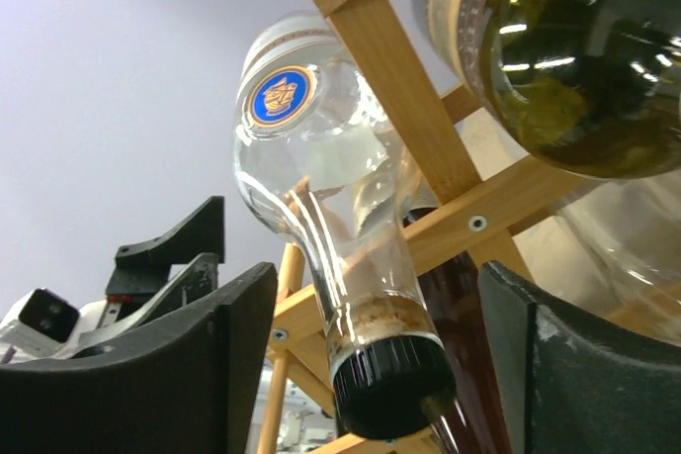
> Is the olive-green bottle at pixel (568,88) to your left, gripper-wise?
no
